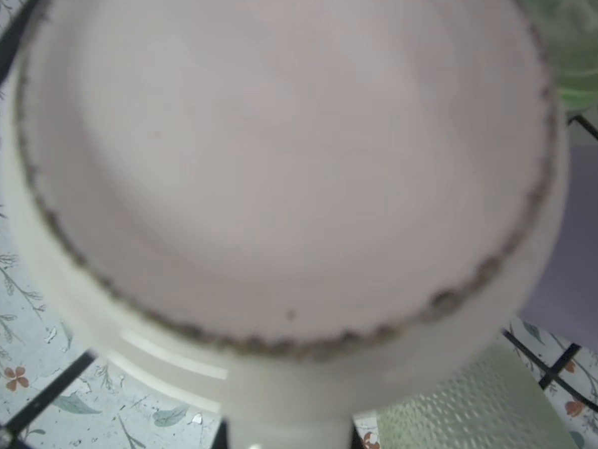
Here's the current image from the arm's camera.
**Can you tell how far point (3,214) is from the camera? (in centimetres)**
About 18.8 centimetres

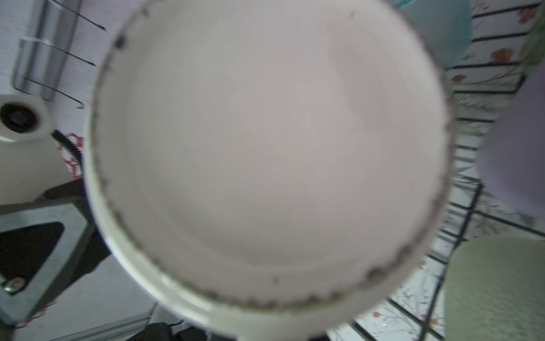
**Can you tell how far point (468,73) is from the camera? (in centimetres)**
About 20.6 centimetres

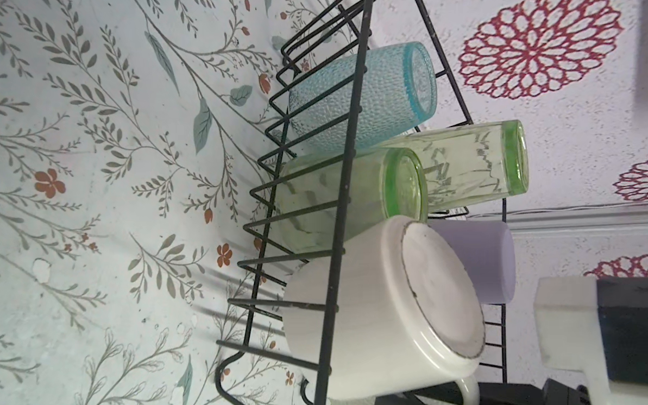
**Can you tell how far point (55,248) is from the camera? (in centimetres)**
About 16.8 centimetres

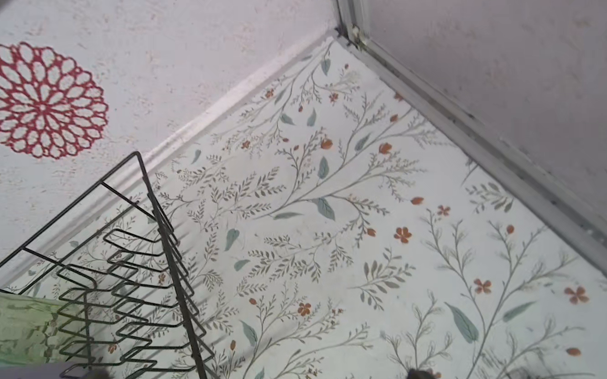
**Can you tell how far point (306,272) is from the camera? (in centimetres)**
About 34.7 centimetres

